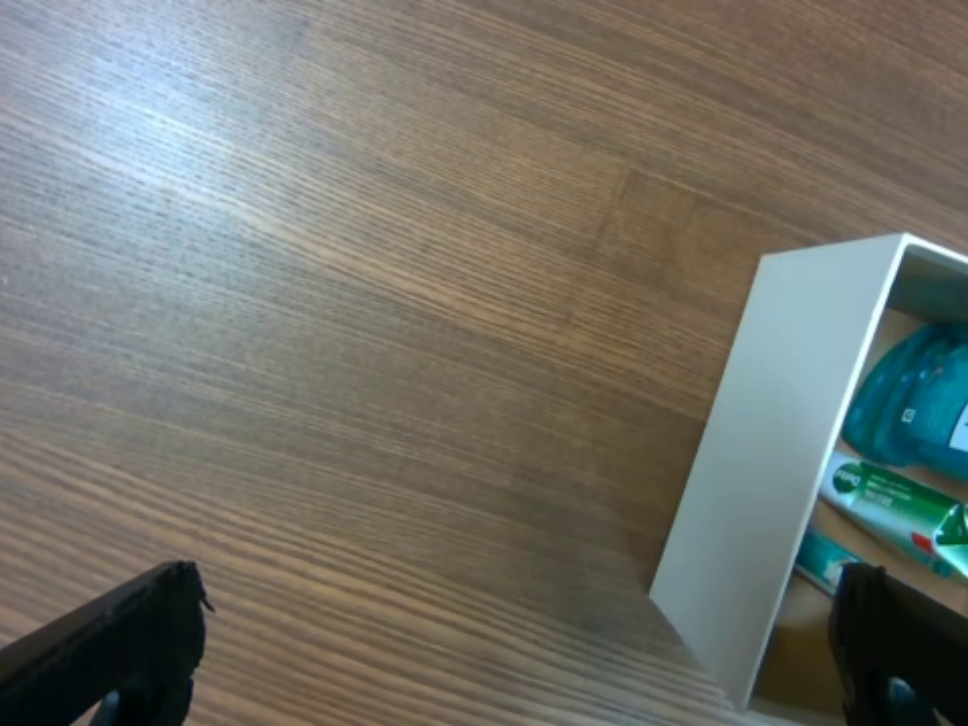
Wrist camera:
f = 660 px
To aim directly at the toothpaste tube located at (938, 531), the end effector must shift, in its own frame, down.
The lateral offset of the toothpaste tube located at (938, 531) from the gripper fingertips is 0.165 metres right.
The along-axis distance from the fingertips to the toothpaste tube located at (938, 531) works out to 0.130 metres.
